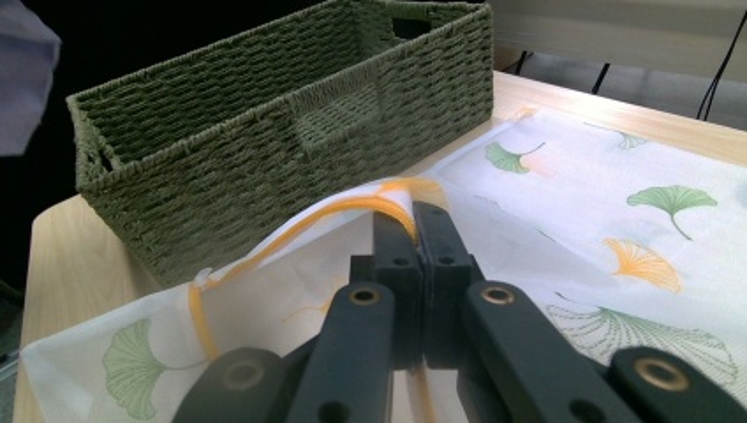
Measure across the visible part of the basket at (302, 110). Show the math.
True size ≈ 37.2 cm
Opposite edges: (88, 203), (490, 55)
Apparent size = √((490 - 88)² + (203 - 55)²) = 428 px
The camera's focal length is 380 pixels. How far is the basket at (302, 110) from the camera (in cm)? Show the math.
Distance = focal length · true size / apparent size = 380 · 37.2 / 428 = 33.0 cm
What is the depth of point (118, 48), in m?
0.743
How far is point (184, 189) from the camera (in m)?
0.277
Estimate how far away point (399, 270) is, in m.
0.079
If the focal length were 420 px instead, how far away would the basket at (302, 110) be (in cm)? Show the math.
Distance = focal length · true size / apparent size = 420 · 37.2 / 428 = 36.5 cm
